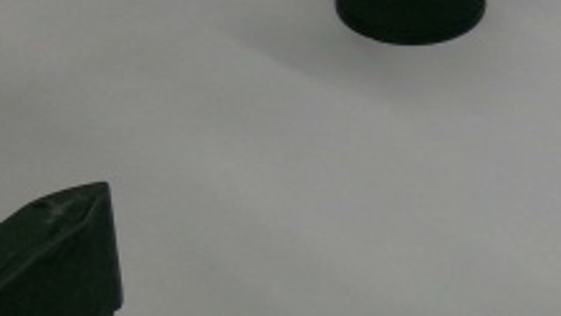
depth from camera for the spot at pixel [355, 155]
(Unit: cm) 22.8 cm
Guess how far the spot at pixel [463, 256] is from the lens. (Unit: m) 0.188 m
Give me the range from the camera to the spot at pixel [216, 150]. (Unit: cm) 24.0 cm
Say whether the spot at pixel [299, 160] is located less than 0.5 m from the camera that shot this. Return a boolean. True
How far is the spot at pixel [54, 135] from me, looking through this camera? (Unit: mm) 260 mm
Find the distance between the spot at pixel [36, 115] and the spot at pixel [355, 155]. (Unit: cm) 15.3 cm
